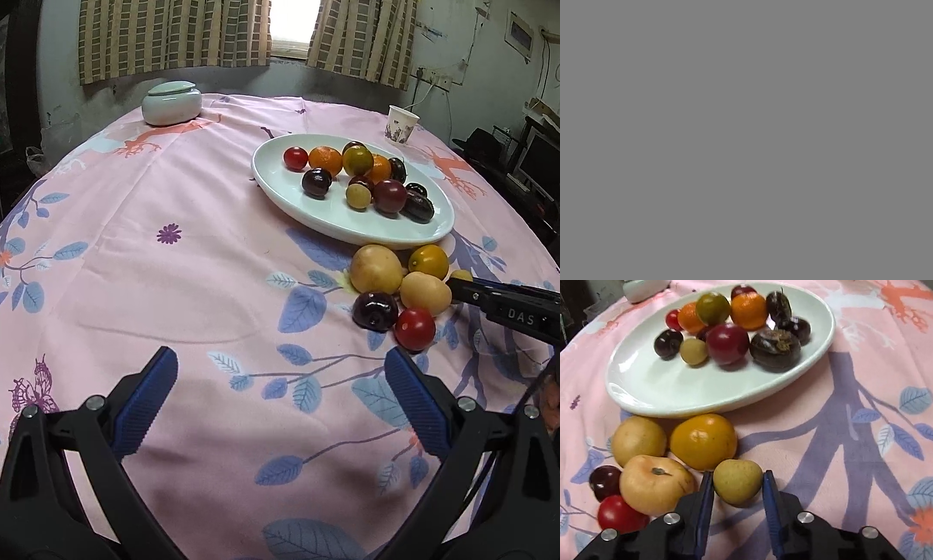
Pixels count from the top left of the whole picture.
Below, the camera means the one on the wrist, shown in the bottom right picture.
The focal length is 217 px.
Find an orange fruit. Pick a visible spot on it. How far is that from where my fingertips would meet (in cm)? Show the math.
Where the fingertips would meet: pixel (741, 482), depth ≈ 12.9 cm
Orange fruit: pixel (704, 441), depth ≈ 12.6 cm
Ahead = object depth - fingertip depth = 12.6 - 12.9 = -0.3 cm
Right of the fingertips ≈ -2.2 cm
Down from the fingertips ≈ -2.6 cm
Total distance = √(ahead² + right² + down²) = √((-0.3)² + (-2.2)² + (-2.6)²) = 3.4 cm
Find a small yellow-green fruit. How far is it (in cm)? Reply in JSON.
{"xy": [738, 481], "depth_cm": 10.8}
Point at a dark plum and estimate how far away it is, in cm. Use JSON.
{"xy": [605, 478], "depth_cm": 13.1}
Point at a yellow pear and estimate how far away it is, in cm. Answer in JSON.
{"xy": [639, 439], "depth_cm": 14.0}
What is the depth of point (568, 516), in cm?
13.8
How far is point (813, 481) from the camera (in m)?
0.125
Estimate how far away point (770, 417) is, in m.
0.161
